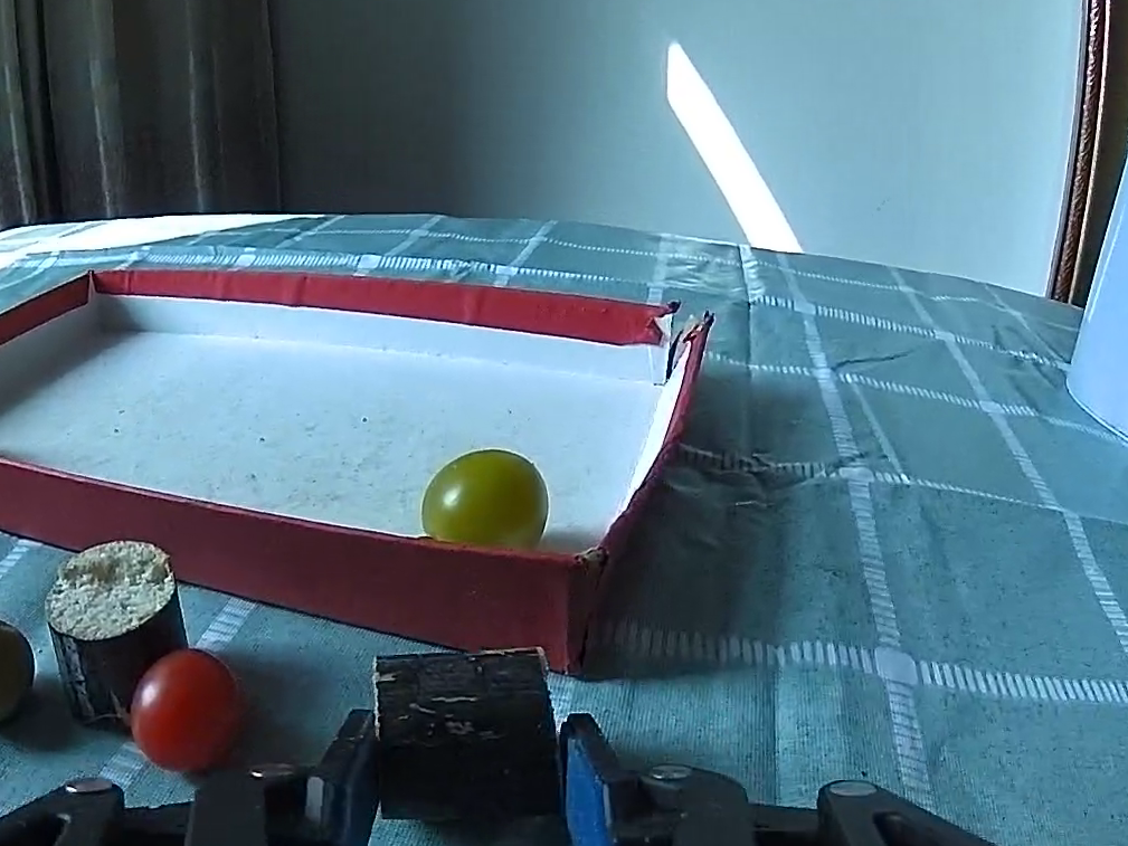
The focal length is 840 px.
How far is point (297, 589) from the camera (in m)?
0.216
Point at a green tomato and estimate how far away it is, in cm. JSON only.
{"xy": [487, 500], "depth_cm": 22.2}
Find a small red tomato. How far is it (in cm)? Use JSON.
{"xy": [189, 702], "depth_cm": 17.0}
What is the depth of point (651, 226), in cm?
109.4
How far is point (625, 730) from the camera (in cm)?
18.8
